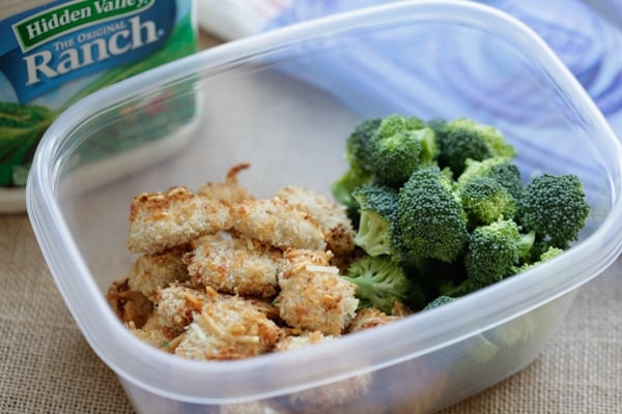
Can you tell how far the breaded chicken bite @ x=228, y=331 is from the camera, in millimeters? 457
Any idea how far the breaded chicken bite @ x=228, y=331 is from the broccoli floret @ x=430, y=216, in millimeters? 91
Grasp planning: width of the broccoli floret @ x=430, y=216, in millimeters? 25
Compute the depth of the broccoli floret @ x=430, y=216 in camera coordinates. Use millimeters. 496
